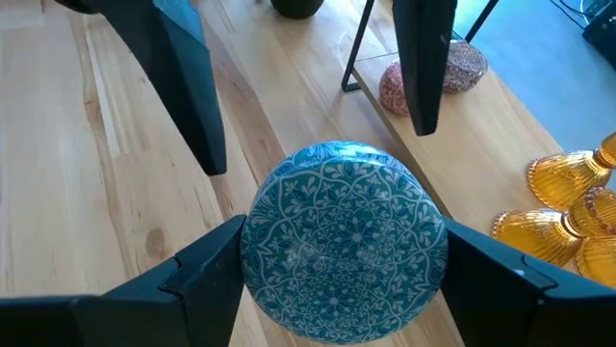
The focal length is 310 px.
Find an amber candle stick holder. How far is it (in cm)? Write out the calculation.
Position in the image: (549, 232)
Edge pixels: (552, 209), (566, 262)
Size in the image = √((566 - 552)² + (262 - 209)²) = 55 px
Actual size ≈ 4.6 cm
Distance from the camera = focal length × actual size / size in the image = 310 × 4.6 / 55 = 25.9 cm
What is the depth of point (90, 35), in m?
0.410
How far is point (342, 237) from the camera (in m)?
0.086
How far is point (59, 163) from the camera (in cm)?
31.9
